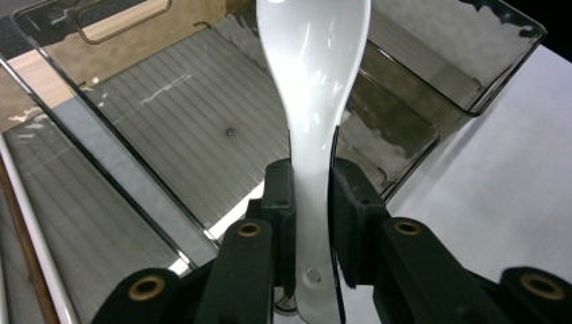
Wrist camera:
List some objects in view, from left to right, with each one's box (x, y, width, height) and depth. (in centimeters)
white stick: [0, 134, 78, 190]; 20.2 cm
brown chopstick: [0, 155, 59, 169]; 18.4 cm
clear plastic bin: [0, 66, 197, 257]; 20.7 cm
clear plastic bin: [13, 0, 532, 228]; 27.6 cm

